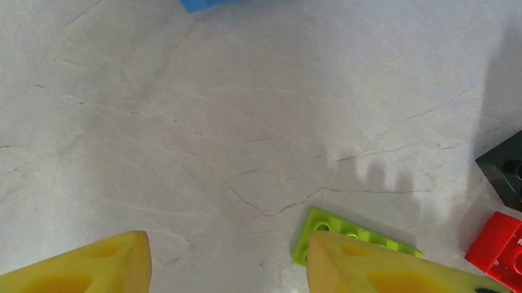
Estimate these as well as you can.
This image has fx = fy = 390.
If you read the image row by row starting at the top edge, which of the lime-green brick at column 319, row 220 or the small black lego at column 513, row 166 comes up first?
The small black lego.
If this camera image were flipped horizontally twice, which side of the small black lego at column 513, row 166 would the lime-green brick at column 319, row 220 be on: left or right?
Left.
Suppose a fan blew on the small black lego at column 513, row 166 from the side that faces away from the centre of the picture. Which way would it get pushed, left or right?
Left.
